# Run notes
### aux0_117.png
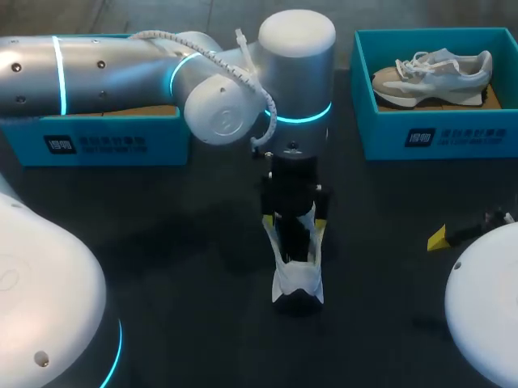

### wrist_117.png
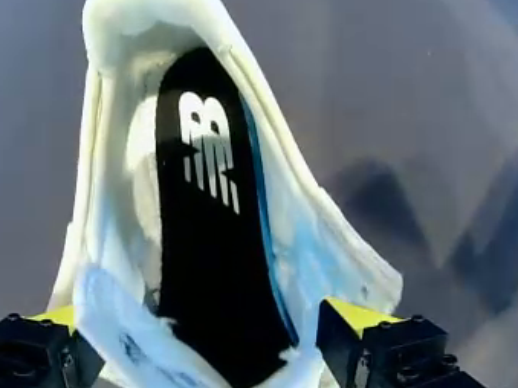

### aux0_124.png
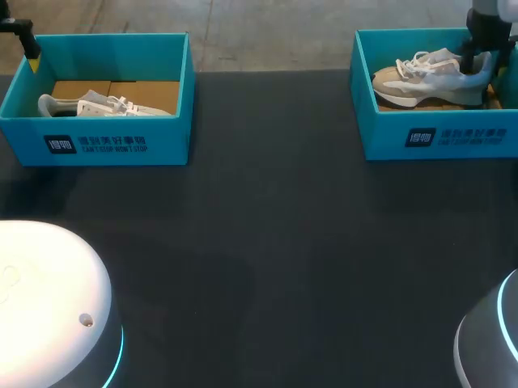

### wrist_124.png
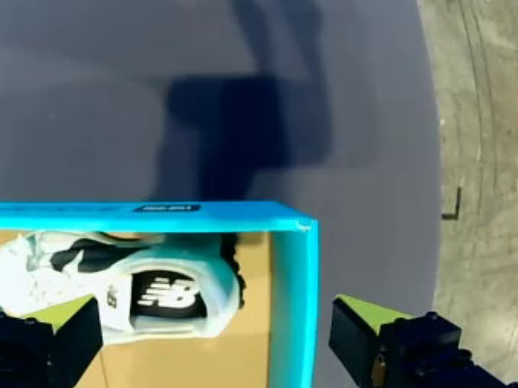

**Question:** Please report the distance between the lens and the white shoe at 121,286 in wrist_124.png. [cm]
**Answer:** 24.1

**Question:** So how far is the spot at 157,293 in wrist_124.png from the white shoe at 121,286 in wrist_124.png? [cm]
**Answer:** 5.8

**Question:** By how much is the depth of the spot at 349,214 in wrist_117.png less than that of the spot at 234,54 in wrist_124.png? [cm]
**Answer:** 14.2

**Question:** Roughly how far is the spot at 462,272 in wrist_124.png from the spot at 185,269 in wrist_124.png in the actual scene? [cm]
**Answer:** 153.8

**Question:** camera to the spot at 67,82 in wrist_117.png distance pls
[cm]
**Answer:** 18.9

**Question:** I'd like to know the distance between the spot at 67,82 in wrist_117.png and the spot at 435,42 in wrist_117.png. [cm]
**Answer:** 28.6

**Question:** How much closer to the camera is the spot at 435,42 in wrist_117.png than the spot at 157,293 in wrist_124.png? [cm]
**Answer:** 8.0

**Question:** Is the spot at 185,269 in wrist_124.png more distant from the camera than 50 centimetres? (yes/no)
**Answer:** no

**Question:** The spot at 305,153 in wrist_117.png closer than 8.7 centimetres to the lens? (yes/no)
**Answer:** no

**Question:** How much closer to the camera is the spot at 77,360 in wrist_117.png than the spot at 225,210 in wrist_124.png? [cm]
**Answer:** 19.4

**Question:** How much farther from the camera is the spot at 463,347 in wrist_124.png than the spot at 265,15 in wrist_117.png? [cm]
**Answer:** 116.8

